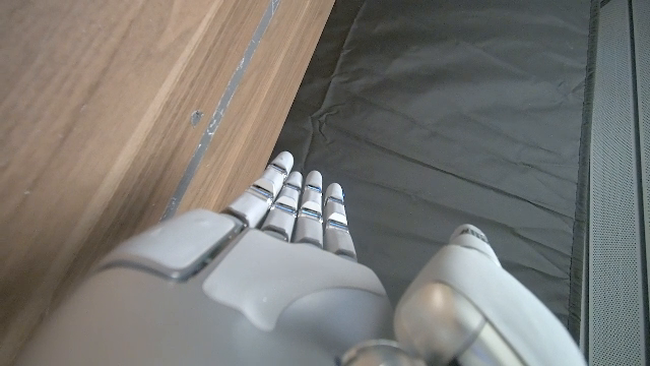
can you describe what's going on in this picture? a white and silver robot hand reaches in from the bottom of the view, with its fingers pointing up and its thumb off to the right. on the left there's a brown wood-grain surface with a shiny strip running along it, and behind the hand is a wrinkled dark grey sheet. a grey panel with a fine dotted texture runs down the right edge, and the hand doesn't seem to be holding anything.
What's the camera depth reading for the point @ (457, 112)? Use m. 0.638
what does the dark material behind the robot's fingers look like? dark grey, wrinkled fabric or sheeting
